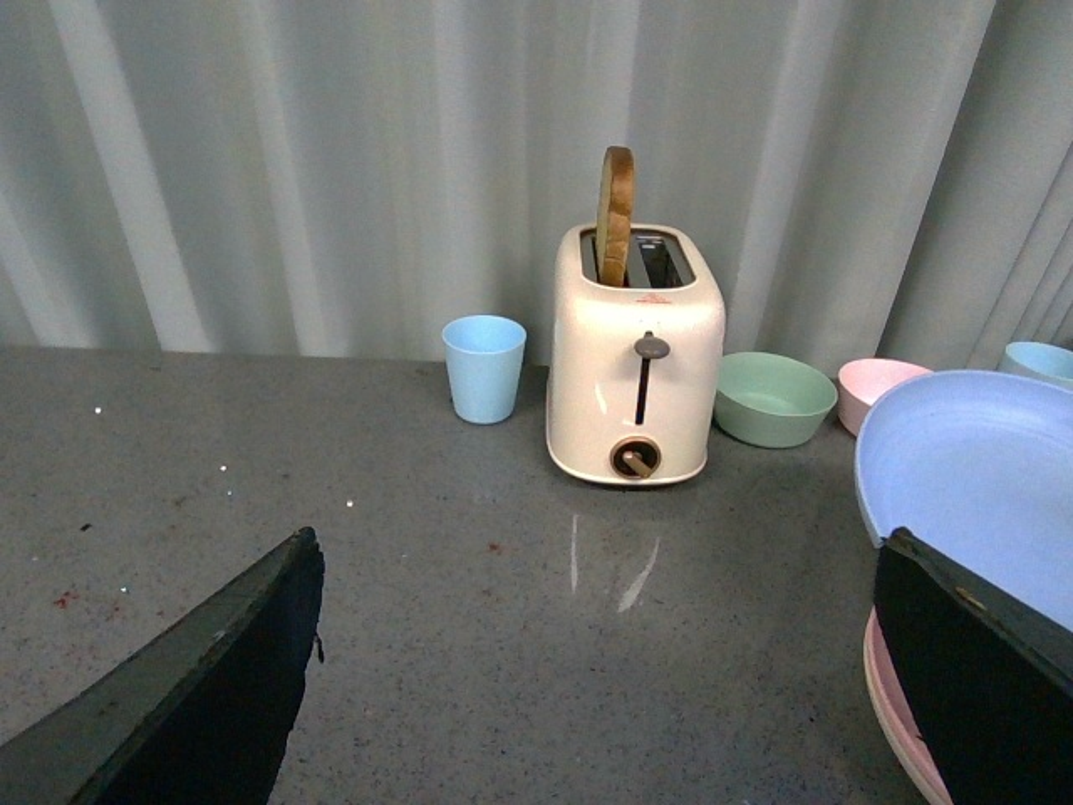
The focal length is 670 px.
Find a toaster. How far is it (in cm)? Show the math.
Location: (634, 347)
Edge pixels: (551, 349), (720, 361)
Span in pixels = sqrt((720 - 551)**2 + (361 - 349)**2) = 169 px
True span ~ 13.0 cm
Depth = focal length * true span / span in pixels = 670 * 13.0 / 169 = 51.5 cm
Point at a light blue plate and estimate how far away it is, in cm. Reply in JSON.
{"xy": [963, 451], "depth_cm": 37.6}
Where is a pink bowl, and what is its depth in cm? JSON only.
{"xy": [865, 378], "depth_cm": 70.3}
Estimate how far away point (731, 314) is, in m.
0.704
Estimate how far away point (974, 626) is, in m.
0.079
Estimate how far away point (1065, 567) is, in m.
0.325
